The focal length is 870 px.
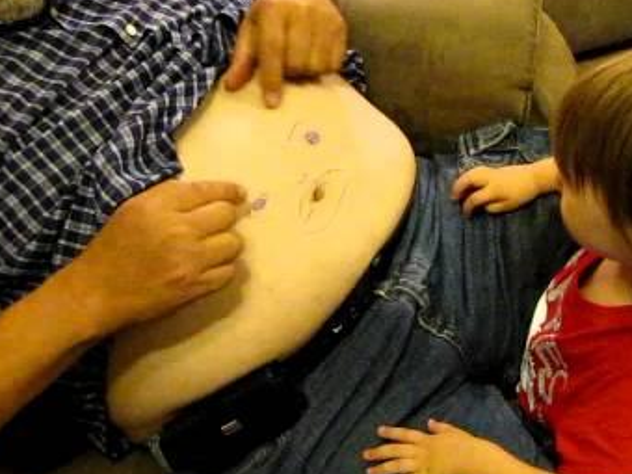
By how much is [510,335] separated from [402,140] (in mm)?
265

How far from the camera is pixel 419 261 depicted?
1.00m

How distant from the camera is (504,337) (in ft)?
3.32

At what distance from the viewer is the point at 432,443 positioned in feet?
2.83

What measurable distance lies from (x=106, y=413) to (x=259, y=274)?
0.75 ft

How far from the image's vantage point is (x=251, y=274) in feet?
2.97

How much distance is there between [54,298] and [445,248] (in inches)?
17.2

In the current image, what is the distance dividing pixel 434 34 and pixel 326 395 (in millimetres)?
484

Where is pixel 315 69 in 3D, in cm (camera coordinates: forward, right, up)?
(102, 0, 20)

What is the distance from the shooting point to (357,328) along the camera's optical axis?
96 centimetres

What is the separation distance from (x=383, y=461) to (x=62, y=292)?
1.15 feet

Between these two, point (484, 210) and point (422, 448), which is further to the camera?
point (484, 210)

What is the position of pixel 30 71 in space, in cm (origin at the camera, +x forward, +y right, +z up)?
(96, -30, 18)

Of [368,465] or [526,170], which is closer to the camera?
[368,465]

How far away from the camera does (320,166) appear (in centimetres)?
96

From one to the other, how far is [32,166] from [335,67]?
360 millimetres

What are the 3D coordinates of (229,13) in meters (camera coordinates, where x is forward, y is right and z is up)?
(1.07, -0.11, 0.27)

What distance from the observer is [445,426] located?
0.88 metres

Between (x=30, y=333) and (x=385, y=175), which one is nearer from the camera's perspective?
(x=30, y=333)

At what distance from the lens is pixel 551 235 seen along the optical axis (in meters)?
1.02

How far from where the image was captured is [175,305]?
86 centimetres
